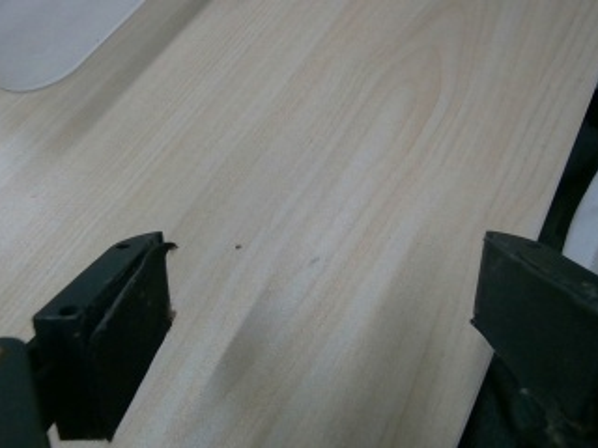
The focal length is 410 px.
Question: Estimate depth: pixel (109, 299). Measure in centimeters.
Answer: 7.0

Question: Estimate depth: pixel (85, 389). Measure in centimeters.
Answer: 6.3

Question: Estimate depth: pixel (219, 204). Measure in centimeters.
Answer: 15.0

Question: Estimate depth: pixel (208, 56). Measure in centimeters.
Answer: 18.8

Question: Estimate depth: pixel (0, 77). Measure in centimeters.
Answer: 20.1

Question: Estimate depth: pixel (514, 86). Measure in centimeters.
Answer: 15.8

